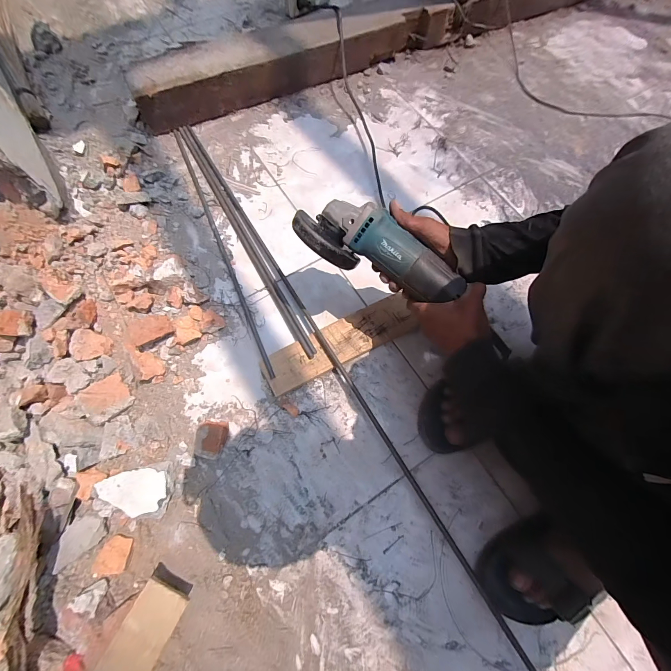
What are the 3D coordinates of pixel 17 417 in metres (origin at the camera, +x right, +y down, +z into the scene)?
(-0.495, 0.128, 0.497)

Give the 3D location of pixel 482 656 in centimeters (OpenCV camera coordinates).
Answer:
(19.3, 42.1, 41.8)

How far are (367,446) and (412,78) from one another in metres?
0.884

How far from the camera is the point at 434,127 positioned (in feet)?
2.474

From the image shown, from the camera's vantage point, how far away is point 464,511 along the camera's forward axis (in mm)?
479

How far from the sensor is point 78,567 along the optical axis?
475 millimetres

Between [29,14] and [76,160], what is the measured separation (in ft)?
1.820

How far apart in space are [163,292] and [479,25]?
3.395ft

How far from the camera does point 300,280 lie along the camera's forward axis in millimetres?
599

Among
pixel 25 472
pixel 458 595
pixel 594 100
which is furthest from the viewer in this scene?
pixel 594 100

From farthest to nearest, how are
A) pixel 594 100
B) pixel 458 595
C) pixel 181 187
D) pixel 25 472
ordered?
pixel 594 100 → pixel 181 187 → pixel 25 472 → pixel 458 595

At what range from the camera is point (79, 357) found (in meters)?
0.526

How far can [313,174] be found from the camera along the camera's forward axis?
0.683 metres

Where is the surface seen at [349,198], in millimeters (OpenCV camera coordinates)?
(28, -284, 662)

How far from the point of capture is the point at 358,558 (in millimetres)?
454

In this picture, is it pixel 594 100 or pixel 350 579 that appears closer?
pixel 350 579

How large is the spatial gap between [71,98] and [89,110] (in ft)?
0.191

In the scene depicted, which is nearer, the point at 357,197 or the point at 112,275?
the point at 112,275

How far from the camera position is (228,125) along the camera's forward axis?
0.724 meters

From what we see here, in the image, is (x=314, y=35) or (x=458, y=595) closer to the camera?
(x=458, y=595)

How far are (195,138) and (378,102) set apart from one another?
17.17 inches

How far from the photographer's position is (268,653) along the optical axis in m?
0.413
